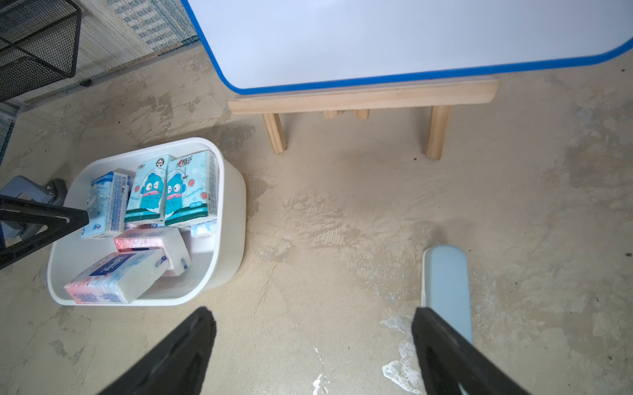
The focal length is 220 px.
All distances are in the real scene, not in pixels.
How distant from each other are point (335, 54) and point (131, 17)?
0.443 metres

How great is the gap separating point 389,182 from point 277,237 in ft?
0.466

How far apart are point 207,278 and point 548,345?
11.62 inches

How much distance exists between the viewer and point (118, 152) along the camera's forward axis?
1.283 feet

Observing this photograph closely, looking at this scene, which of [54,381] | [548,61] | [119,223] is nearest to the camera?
[548,61]

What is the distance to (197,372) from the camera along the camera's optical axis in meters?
0.084

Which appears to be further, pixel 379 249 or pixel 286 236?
pixel 286 236

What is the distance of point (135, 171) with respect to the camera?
0.307 meters

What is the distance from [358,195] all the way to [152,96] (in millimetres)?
411

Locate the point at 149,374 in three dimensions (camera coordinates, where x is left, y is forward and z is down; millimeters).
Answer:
(46, 62, 47)

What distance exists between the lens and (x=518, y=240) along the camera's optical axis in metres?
0.201

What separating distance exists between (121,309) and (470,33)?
46.9 cm

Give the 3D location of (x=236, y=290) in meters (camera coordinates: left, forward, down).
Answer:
(0.091, 0.266, 0.106)

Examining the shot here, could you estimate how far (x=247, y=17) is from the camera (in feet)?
0.563

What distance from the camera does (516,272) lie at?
0.642 feet

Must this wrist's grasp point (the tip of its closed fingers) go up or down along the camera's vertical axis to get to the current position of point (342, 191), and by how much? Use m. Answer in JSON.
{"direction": "up", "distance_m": 0.055}

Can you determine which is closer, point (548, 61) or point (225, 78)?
point (548, 61)

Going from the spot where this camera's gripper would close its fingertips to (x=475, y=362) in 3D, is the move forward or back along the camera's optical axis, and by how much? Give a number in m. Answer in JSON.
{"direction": "back", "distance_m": 0.031}

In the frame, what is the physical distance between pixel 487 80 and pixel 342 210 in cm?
16.0

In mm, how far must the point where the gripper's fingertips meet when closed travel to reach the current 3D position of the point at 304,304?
157

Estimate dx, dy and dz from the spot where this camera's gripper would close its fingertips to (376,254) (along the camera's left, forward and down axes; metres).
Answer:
(-0.065, 0.137, 0.007)

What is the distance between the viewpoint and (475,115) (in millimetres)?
238

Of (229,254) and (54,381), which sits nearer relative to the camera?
(229,254)

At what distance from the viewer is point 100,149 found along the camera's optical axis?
16.05 inches

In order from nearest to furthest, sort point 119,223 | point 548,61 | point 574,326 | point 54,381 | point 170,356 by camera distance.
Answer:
point 170,356, point 548,61, point 574,326, point 119,223, point 54,381

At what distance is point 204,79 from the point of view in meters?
0.374

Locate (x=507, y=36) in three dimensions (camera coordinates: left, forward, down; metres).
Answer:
(-0.125, 0.143, -0.096)
